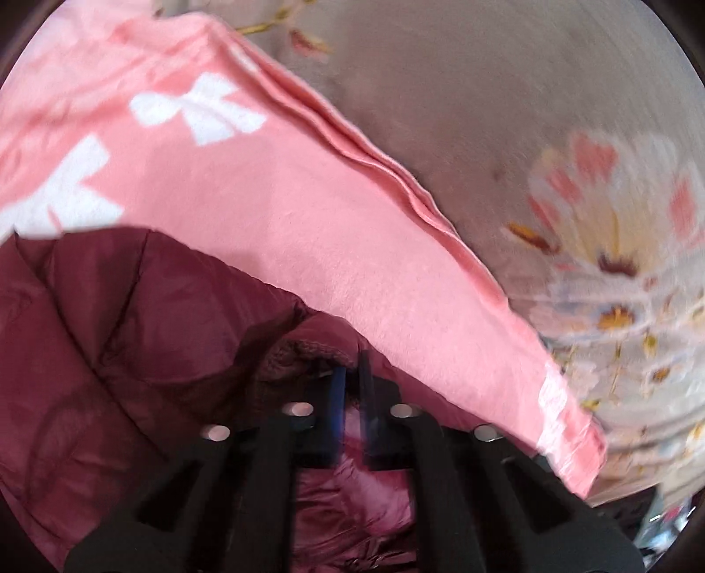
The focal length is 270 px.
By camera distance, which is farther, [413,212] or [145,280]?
[413,212]

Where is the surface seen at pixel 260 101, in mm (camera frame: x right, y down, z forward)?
(-79, -160, 186)

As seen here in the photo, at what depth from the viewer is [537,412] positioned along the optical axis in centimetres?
28.2

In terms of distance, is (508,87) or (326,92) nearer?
(508,87)

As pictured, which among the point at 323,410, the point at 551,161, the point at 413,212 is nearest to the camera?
the point at 323,410

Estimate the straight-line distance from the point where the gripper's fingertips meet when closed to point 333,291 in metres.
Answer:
0.052

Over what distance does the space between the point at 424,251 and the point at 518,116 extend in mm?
142

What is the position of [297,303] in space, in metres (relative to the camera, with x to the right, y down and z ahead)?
(-0.028, 0.009, 0.137)

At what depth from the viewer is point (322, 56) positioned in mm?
162

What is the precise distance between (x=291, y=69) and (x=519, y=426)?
437 mm

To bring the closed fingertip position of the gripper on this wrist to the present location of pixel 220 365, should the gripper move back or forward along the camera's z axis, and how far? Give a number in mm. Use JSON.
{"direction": "back", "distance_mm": 28}

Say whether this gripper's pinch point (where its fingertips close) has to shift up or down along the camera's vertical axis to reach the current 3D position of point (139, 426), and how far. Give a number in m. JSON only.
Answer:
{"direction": "down", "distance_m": 0.025}

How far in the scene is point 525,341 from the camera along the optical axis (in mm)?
309

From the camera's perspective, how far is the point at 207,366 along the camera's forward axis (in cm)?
9.9

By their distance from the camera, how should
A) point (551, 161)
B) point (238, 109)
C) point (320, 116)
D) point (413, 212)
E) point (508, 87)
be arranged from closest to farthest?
point (508, 87) → point (551, 161) → point (238, 109) → point (320, 116) → point (413, 212)

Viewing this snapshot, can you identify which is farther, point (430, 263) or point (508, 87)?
point (430, 263)

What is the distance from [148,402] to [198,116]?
0.192 m

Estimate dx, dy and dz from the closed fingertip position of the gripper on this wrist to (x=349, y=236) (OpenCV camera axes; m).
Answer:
(-0.002, -0.070, 0.063)

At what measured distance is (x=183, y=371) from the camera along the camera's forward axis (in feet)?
0.304

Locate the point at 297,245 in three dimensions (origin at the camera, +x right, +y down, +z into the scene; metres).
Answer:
(-0.035, -0.025, 0.168)

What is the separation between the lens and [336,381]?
0.316 ft

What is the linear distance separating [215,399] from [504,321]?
310mm

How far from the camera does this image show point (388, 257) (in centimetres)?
20.6

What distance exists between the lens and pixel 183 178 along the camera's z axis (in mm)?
136

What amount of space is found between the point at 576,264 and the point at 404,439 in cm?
24.2

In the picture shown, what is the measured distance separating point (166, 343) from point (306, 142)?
0.189m

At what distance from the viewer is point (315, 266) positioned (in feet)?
0.557
